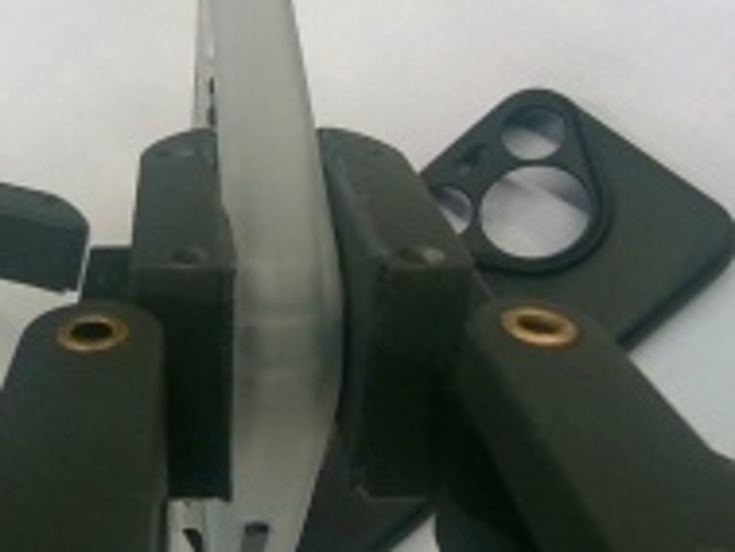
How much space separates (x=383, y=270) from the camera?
0.260 ft

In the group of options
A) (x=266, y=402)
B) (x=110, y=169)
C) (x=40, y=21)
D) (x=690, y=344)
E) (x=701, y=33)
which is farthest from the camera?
(x=40, y=21)

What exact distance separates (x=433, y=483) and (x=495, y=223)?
17.1 centimetres

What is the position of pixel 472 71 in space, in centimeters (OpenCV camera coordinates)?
(3.3, -6.7, 28.3)

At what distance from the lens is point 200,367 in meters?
0.08

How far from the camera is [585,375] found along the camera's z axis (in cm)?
7.2

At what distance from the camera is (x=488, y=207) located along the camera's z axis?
25.2 cm

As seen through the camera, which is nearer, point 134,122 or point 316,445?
point 316,445

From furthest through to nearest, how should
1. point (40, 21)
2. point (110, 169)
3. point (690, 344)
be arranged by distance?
1. point (40, 21)
2. point (110, 169)
3. point (690, 344)

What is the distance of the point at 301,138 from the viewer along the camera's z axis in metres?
0.10

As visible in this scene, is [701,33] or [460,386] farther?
[701,33]

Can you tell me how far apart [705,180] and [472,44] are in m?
0.09

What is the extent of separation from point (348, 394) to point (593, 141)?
182 mm

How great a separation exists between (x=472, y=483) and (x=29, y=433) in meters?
0.04

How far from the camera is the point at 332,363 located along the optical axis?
8.8 cm

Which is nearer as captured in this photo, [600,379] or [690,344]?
[600,379]

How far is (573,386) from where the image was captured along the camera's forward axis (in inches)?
2.75

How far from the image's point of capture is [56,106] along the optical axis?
1.089 feet

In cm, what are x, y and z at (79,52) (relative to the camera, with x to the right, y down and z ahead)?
(-12.2, -9.6, 34.2)

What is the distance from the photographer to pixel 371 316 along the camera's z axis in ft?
0.27

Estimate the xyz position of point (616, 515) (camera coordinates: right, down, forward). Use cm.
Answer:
(1.5, 1.5, 5.7)

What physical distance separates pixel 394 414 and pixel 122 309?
0.03 m

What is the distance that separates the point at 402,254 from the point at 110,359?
0.095 feet
